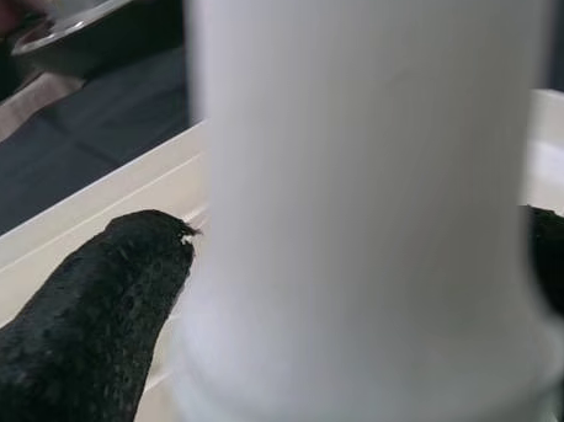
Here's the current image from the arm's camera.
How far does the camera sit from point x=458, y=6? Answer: 2.4 inches
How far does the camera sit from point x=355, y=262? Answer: 2.4 inches
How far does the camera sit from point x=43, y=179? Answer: 19.3 inches
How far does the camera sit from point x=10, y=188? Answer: 19.9 inches
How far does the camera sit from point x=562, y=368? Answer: 2.8 inches
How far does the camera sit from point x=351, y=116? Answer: 2.4 inches
